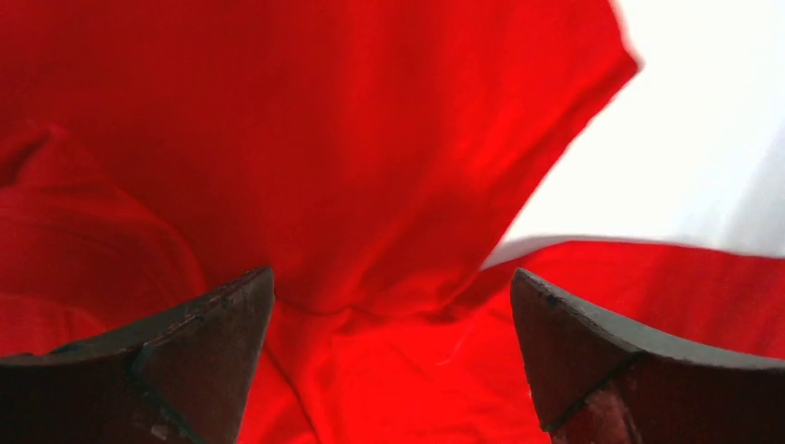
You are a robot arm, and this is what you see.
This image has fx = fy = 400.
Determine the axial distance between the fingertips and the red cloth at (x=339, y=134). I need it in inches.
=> 1.5
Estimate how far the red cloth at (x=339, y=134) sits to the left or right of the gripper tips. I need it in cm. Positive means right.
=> -1.8
